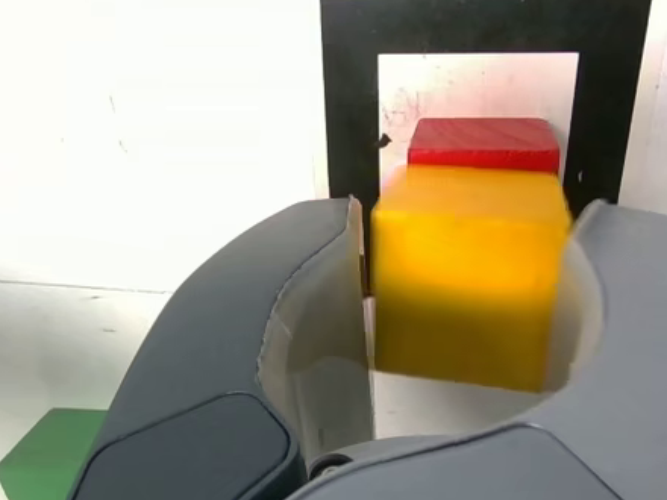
For this image, determine the depth of the red cube at (482, 143). Report lengths in m. Just the number.
=> 0.162
Depth estimate for the yellow cube at (472, 279), please. Report lengths in m. Just the number.
=> 0.116
Estimate depth: pixel (43, 144). Report lengths in m. Just the number.
=> 0.227
What depth would a depth sensor at the camera report for pixel (288, 71), in m? Just the number.
=> 0.197
Can you tell how far pixel (188, 159) is from the camera, in m? Just the number.
=> 0.218
What is the Euclidean distance between pixel (43, 144) and the red cube at (482, 143), in m? Just the number.
=> 0.165
What's the camera depth reading for pixel (350, 17), in m? Just the number.
=> 0.186
